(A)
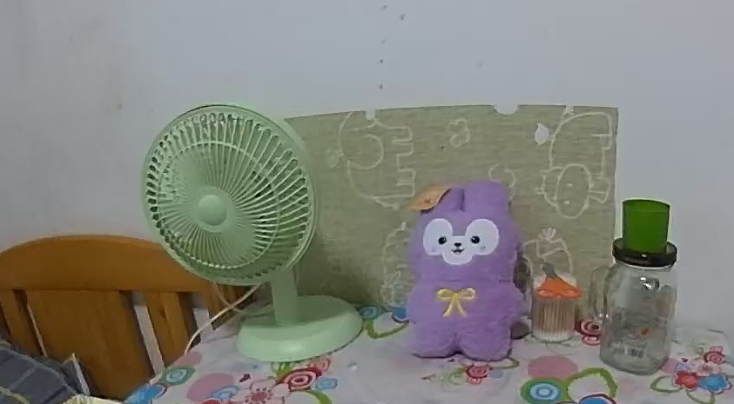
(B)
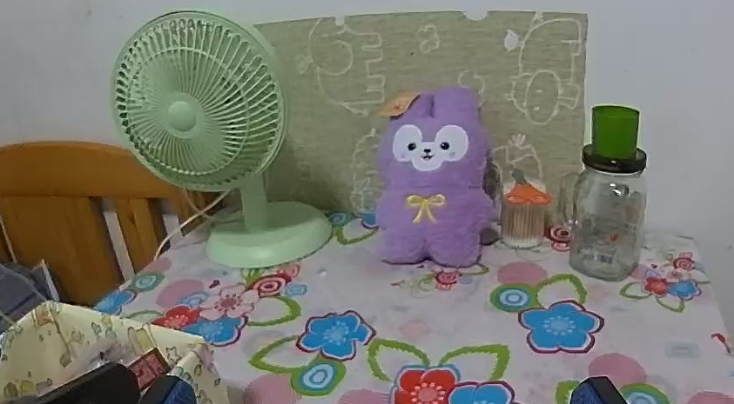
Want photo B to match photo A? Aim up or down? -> up
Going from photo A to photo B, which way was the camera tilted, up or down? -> down
